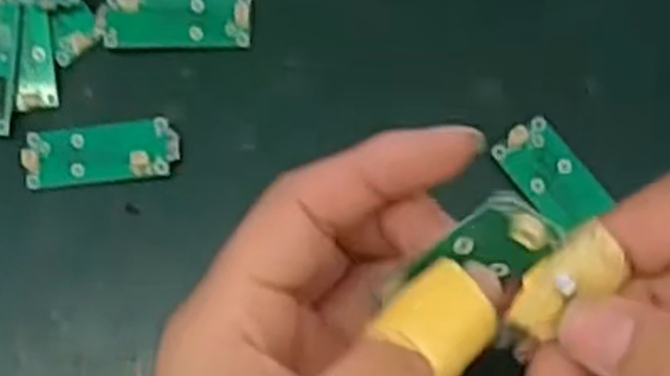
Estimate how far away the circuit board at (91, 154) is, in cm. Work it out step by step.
Edges: (20, 164), (180, 145)
Actual span ≈ 5.1 cm
Apparent span = √((180 - 20)² + (164 - 145)²) = 161 px
Focal length ≈ 980 px
Depth = focal length × actual span / apparent span = 980 × 5.1 / 161 = 31.0 cm
